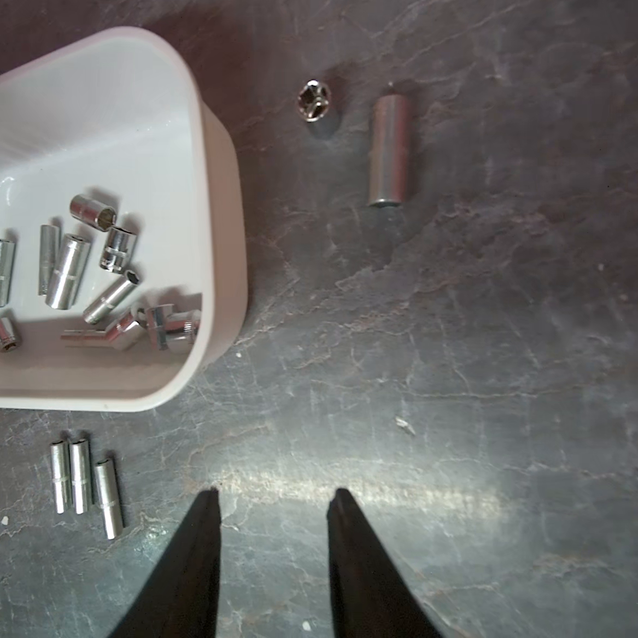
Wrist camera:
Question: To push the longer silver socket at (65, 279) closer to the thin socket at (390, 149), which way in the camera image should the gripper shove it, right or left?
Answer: right

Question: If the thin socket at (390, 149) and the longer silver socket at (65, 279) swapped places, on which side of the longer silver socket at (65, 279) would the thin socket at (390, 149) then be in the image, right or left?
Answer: left

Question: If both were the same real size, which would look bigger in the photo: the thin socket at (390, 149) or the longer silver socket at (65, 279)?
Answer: the thin socket

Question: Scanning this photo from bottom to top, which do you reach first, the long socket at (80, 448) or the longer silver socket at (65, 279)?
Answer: the long socket

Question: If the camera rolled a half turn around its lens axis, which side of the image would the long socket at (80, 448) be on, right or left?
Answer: right

